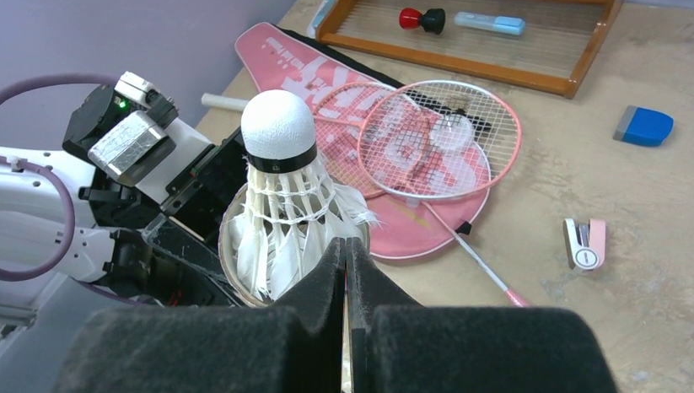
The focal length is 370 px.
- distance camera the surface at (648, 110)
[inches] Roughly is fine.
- 18 inches, roughly.
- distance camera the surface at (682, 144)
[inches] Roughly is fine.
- 17 inches, roughly.
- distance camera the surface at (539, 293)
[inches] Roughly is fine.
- 17 inches, roughly.
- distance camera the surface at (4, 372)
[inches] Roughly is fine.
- 28 inches, roughly.
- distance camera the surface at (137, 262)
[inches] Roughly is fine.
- 21 inches, roughly.
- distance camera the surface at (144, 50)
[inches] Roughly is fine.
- 29 inches, roughly.
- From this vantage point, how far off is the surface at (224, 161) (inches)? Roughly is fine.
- 11 inches.
